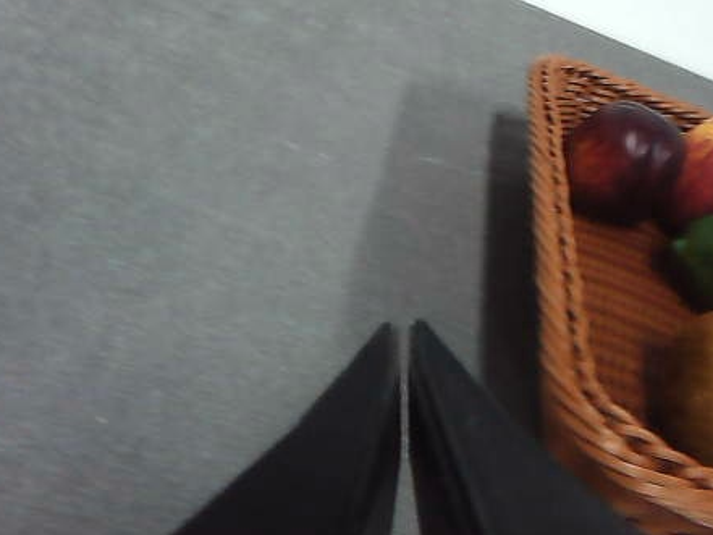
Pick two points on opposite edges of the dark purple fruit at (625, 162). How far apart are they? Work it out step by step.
True size ≈ 6.5 cm
Edges: (625, 101), (625, 223)
Apparent size = 223 - 101 = 122 px
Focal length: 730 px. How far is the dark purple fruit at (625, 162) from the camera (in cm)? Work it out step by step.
Depth = focal length × true size / apparent size = 730 × 6.5 / 122 = 38.9 cm
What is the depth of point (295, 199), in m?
0.34
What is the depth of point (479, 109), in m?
0.49
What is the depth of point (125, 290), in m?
0.26
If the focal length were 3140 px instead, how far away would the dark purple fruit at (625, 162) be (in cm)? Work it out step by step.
Depth = focal length × true size / apparent size = 3140 × 6.5 / 122 = 167.3 cm
